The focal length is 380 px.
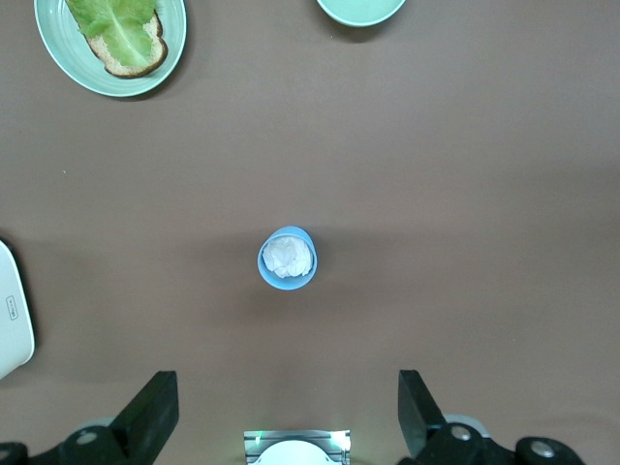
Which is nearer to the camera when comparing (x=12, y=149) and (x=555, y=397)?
(x=12, y=149)

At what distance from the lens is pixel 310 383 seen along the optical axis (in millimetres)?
661

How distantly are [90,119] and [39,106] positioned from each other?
0.248 ft

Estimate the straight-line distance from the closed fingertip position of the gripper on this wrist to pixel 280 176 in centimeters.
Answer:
44.1

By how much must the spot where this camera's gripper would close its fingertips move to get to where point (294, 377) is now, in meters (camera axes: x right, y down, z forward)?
(-0.021, 0.185, 0.494)

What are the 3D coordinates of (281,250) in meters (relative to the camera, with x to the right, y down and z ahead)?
(-0.044, 0.019, 0.527)

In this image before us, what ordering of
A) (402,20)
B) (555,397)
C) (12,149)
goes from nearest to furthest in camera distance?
(402,20)
(12,149)
(555,397)

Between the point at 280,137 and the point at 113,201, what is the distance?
0.917ft

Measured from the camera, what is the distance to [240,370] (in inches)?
25.78

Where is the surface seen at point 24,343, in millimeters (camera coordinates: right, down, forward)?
(-468, 173, 604)

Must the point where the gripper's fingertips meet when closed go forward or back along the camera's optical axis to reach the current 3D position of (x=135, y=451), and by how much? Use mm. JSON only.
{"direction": "back", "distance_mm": 49}

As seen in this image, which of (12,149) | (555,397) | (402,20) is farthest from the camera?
(555,397)

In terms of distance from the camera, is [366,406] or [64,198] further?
[366,406]

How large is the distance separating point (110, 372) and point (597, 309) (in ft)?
2.771

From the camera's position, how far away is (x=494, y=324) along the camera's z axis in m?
0.634

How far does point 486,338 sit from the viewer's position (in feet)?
2.102

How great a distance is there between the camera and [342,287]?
2.027 feet

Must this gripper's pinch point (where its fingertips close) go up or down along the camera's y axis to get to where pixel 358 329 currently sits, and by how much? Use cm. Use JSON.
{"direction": "down", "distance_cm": 9.5}

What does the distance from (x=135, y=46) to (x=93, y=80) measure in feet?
0.283

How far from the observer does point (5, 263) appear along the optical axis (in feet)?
1.892

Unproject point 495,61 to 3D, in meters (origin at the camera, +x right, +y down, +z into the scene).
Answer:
(0.263, -0.253, 0.536)

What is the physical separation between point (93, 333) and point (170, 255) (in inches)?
7.98

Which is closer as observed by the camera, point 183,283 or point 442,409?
point 183,283

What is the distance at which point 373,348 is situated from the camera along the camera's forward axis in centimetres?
64.5

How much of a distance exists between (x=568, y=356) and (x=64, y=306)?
2.851ft

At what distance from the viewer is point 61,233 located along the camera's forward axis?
596 mm

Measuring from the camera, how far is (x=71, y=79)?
0.541 meters
